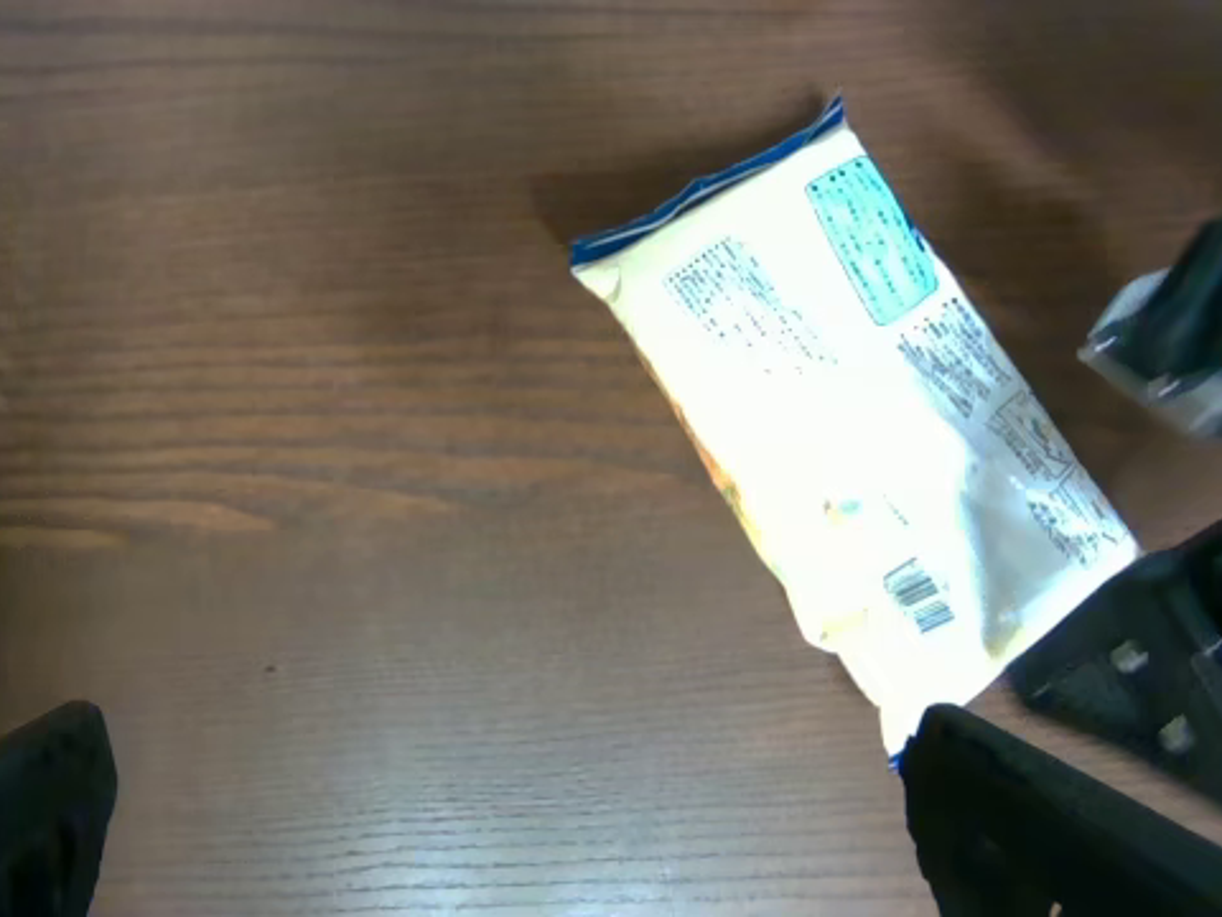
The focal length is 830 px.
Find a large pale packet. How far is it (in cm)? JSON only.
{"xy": [935, 526], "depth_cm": 29.6}
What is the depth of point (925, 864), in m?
0.088
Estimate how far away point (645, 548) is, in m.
0.323
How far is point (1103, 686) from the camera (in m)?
0.217
